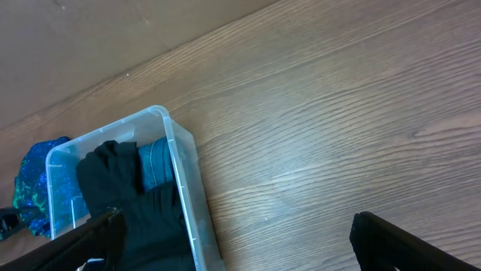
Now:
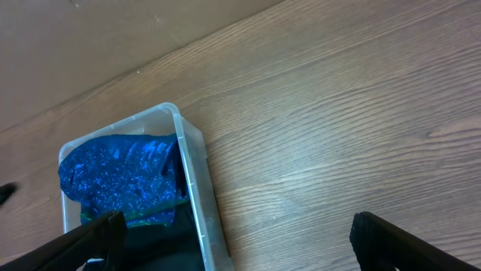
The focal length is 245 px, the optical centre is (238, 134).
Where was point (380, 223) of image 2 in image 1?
on the gripper
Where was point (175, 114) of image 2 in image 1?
[165, 117]
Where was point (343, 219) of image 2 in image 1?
[333, 219]
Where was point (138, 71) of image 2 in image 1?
[128, 74]
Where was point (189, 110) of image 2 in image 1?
[180, 112]
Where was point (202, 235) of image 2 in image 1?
[193, 239]
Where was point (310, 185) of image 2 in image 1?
[300, 186]
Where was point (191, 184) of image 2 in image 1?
[181, 186]
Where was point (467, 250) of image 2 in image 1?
[452, 246]
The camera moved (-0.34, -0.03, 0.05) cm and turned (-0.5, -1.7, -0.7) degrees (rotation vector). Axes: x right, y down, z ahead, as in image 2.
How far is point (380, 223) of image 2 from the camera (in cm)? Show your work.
Match in image 1: it moves with the camera, so can't triangulate
Depth ≈ 7.8 cm
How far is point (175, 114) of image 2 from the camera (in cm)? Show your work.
Match in image 1: (165, 117)
Lens distortion: small
Corrected for the turn = (165, 117) rotated by (0.5, 1.7, 0.7) degrees = (173, 114)
Parallax in x = 173 - 175 = -2 px, too small to triangulate
Depth ≈ 42.4 cm
